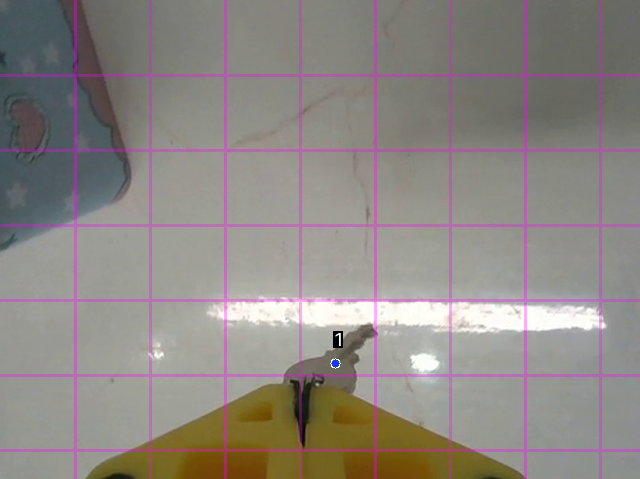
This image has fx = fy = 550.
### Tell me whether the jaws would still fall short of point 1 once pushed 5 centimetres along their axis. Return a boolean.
true

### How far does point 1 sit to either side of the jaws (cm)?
1.0 centimetres to the right

